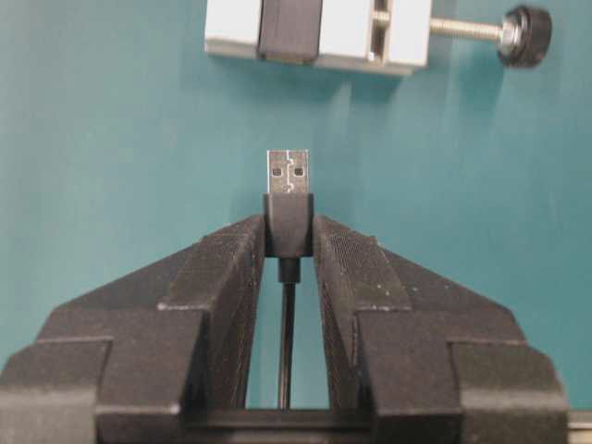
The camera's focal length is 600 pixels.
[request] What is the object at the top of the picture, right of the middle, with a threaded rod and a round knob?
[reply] It is a metal clamp or small vise with a dark block between its jaws.
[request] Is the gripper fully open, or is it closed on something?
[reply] Closed on something
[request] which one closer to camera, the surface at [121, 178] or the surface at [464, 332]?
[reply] The surface at [464, 332]
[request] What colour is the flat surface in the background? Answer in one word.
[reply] Teal
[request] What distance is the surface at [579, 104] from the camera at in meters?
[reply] Approximately 0.214 m
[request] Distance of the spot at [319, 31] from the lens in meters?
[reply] Approximately 0.178 m
